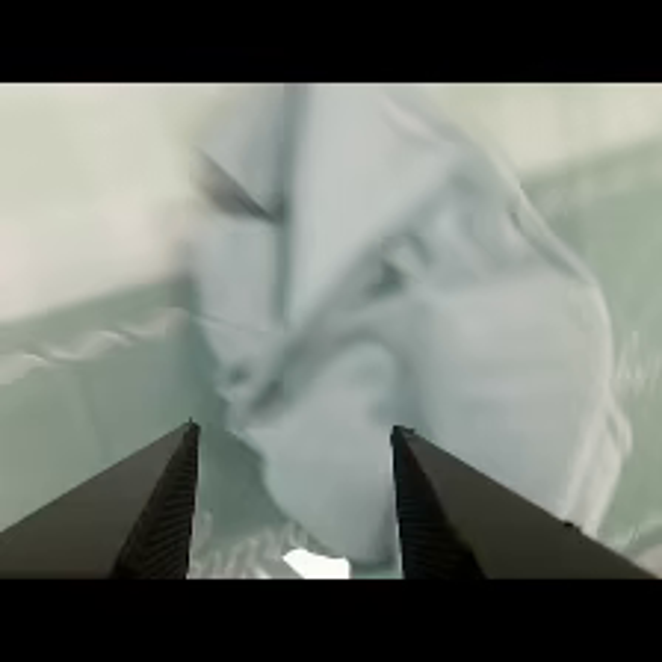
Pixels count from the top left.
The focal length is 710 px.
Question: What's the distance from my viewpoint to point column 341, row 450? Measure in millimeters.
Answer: Looks like 379 mm.

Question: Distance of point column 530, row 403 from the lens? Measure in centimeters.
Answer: That's 44.5 cm.

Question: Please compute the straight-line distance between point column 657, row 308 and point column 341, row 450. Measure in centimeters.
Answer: Looks like 26.5 cm.

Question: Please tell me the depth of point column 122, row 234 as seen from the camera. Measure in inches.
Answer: Roughly 12.2 in from the viewpoint.

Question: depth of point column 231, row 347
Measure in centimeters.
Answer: Around 34.0 cm.

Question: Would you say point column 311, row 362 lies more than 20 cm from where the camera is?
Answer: yes

